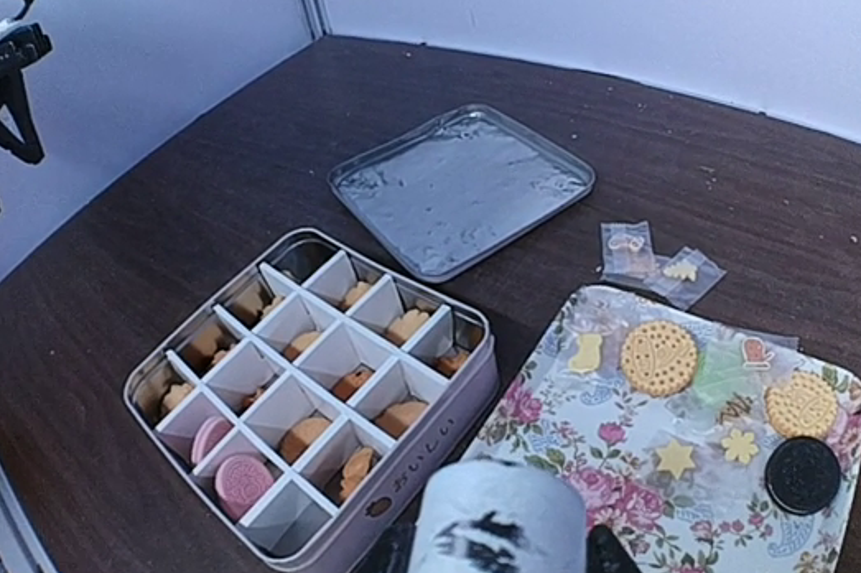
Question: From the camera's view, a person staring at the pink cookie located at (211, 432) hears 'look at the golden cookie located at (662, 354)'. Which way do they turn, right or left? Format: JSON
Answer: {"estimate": "right"}

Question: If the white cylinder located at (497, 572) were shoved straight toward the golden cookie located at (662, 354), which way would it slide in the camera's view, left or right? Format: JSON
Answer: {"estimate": "right"}

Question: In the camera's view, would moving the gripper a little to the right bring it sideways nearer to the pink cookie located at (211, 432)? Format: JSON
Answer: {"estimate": "no"}

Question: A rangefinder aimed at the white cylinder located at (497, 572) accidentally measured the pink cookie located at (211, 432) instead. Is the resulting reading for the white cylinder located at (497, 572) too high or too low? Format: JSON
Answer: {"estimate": "too high"}

